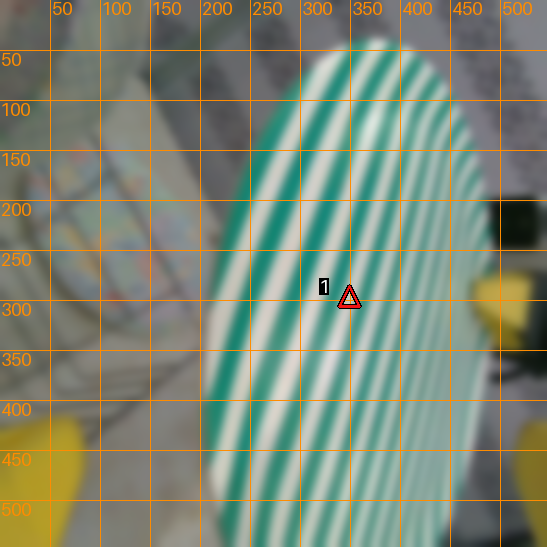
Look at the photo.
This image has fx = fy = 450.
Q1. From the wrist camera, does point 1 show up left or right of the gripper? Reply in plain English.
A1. Looks like right.

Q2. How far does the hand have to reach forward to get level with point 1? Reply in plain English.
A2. Approximately 3.1 inches.

